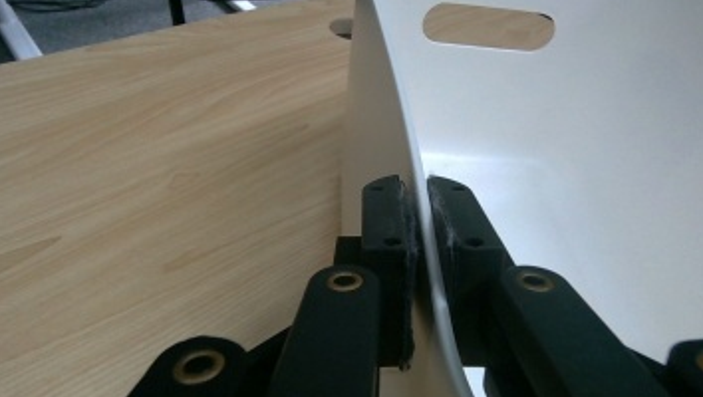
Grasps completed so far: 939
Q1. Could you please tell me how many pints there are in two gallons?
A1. There are 16 pints in two gallons.

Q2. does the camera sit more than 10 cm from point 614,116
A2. Yes.

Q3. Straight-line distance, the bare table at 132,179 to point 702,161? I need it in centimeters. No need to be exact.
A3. Around 33 cm.

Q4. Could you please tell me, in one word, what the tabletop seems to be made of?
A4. Wood

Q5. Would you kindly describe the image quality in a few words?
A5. Slightly soft and low-resolution

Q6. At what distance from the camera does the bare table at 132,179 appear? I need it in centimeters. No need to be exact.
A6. Around 28 cm.

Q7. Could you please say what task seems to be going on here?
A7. The gripper seems to be grasping the edge of a white container.

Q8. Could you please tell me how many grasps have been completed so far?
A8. So far, 939 grasps have been completed.

